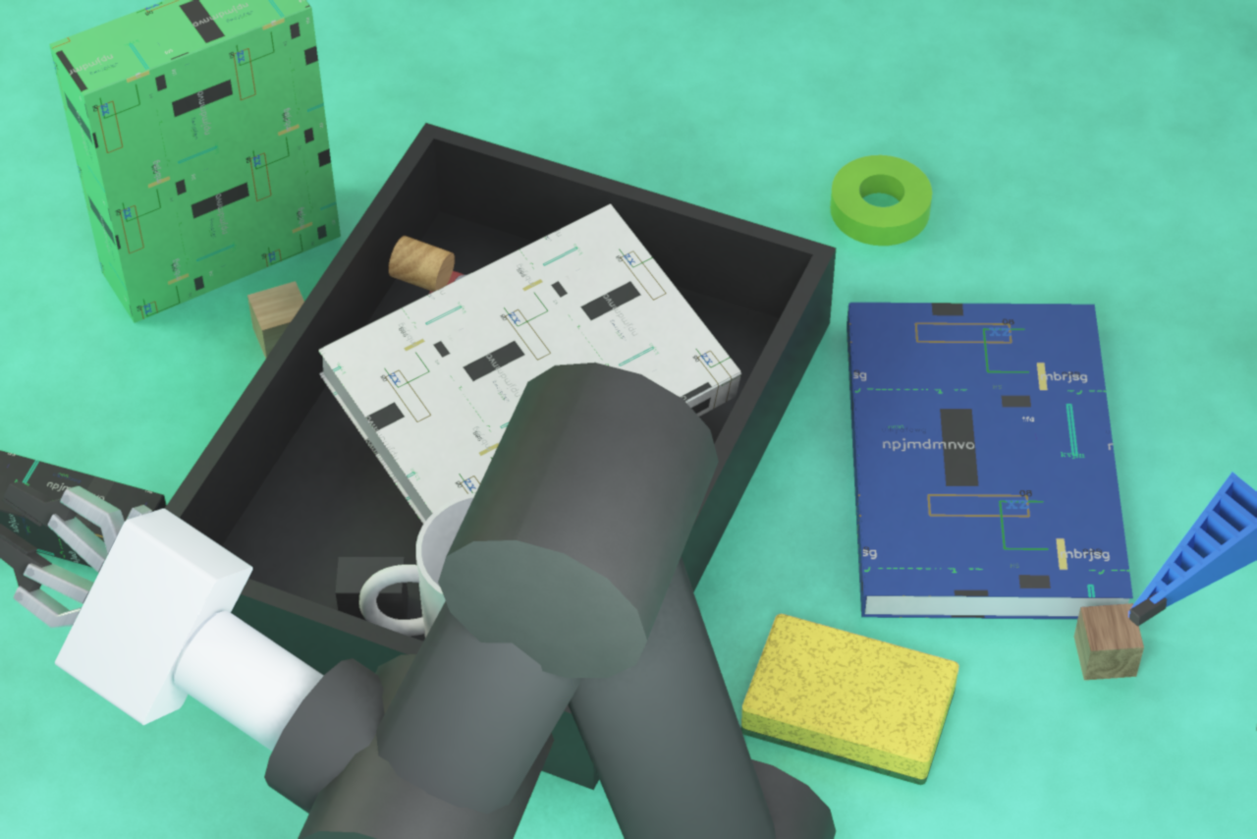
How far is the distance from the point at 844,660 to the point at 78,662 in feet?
1.582

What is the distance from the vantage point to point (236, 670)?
51.54 inches

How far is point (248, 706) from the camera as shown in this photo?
1307mm

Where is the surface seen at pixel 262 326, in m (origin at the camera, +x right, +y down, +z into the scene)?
(-0.242, -0.061, 1.758)

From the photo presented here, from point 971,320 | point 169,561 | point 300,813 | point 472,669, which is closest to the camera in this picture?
point 472,669

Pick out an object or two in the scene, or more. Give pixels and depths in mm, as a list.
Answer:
- sponge (849,699): 1577 mm
- book (983,462): 1696 mm

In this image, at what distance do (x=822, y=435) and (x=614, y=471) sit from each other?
0.592 metres

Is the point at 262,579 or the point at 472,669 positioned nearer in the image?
the point at 472,669

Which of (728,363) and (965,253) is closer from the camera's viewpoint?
(728,363)

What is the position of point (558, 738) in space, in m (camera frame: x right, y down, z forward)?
(-0.041, 0.185, 1.543)

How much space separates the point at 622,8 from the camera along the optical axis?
2.004 metres

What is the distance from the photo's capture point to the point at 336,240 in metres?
1.853

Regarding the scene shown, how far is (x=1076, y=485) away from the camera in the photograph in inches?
66.29

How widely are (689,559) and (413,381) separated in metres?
0.212

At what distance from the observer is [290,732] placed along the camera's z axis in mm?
1285

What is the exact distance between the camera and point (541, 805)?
1564 millimetres

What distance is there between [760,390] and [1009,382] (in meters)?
0.180

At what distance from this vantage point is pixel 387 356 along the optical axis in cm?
168.3
